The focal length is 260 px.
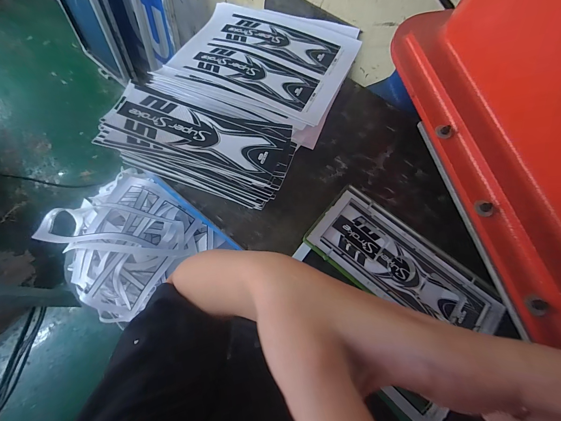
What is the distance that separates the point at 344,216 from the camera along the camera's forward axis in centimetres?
45.2

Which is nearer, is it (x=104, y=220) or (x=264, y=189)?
(x=264, y=189)

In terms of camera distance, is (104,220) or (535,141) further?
(104,220)

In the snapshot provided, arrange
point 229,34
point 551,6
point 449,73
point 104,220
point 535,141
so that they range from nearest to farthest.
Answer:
point 551,6 < point 535,141 < point 449,73 < point 229,34 < point 104,220

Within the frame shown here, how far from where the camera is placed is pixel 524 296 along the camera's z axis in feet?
1.204

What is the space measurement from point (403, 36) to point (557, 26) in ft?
0.801

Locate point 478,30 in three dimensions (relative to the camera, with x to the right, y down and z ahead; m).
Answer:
(0.350, -0.318, 0.455)

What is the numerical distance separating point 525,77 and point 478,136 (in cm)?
10.1

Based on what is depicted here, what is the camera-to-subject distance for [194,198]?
46.4 cm

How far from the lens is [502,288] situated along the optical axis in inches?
15.23

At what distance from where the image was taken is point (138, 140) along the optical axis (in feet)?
1.247

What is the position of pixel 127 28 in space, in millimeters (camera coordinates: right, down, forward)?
(-975, -1165, 1644)

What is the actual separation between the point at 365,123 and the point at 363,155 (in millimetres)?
78

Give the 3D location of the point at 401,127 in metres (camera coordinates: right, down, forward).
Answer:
(0.252, -0.174, 0.537)

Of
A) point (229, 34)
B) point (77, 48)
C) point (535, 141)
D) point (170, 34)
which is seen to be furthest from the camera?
point (77, 48)

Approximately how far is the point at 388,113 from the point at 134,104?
48.8 centimetres

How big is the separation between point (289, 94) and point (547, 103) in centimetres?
39.8

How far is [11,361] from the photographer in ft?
4.242

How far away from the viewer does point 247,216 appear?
45.7 cm

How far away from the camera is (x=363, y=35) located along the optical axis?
1.010 metres

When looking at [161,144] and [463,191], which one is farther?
[463,191]

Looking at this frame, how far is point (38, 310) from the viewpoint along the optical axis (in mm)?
1364

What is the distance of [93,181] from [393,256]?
199.7 cm
